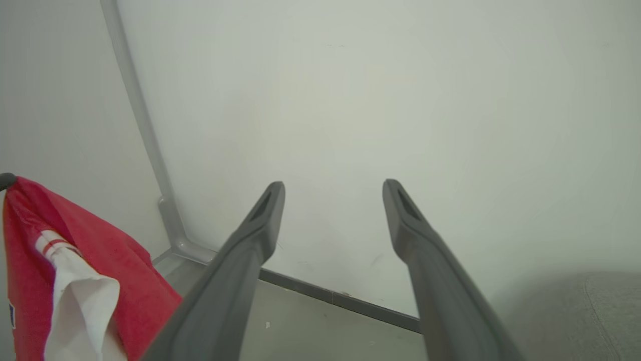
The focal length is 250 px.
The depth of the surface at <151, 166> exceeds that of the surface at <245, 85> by 6.9 inches.
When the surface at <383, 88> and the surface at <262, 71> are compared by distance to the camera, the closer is the surface at <383, 88>.
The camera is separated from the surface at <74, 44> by 18.2 inches.
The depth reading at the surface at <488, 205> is 15.7 inches.
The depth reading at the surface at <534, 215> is 14.8 inches.
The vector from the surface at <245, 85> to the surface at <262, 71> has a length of 2.0 inches.
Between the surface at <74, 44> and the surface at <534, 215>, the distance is 35.1 inches.
